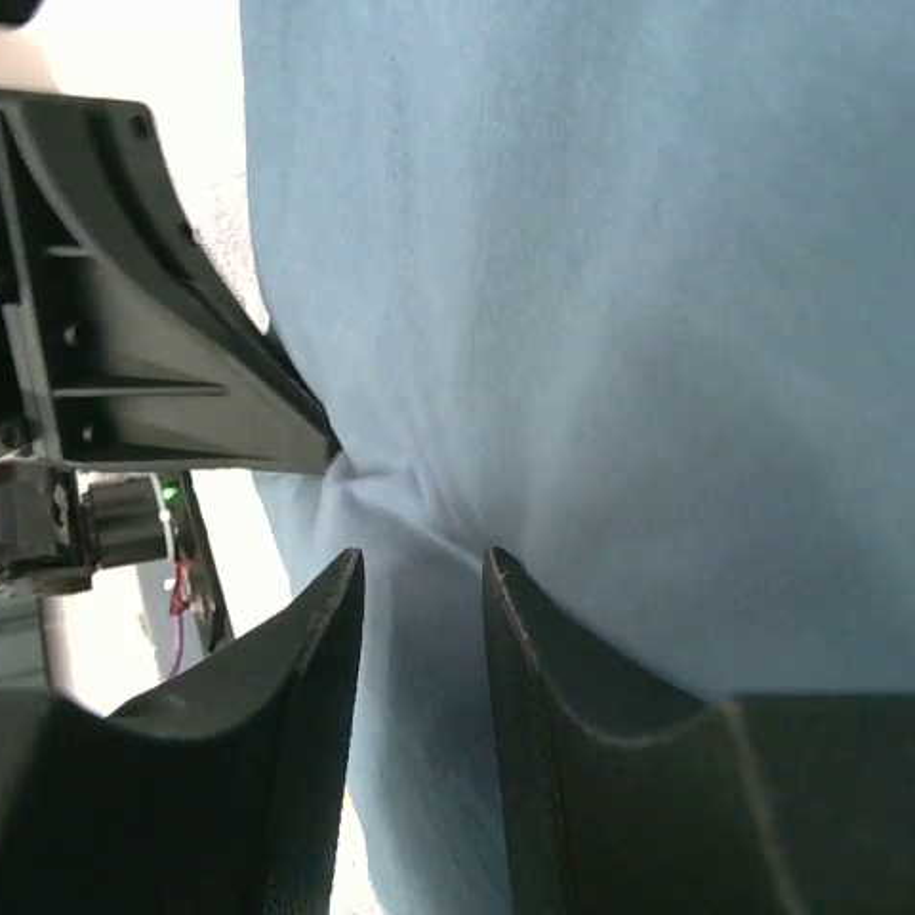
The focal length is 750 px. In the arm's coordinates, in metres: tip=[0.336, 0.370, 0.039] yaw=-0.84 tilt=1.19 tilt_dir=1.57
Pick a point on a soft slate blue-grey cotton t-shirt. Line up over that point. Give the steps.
Soft slate blue-grey cotton t-shirt: at (650, 290)
Where the gripper would land: (463, 555)
Error right in the picture ~ 0.044 m
Error up in the picture ~ 0.052 m
Picture right, in the arm's axes = (cos(yaw), sin(yaw)) = (cos(-0.84), sin(-0.84)) = (0.667, -0.745)
Picture up, in the arm's axes = (-sin(yaw), cos(yaw)) = (0.745, 0.667)
Move = error right * picture right + error up * picture up = 0.044 * (0.667, -0.745) + 0.052 * (0.745, 0.667) = (0.068, 0.002) m
Target = tip + move = (0.336, 0.370) + (0.068, 0.002) = (0.404, 0.372) m
Length of the move = sqrt(0.068**2 + 0.002**2) = 0.068 m
Lined up to begin with (within 0.02 m)? 0.068 >= 0.02, so no
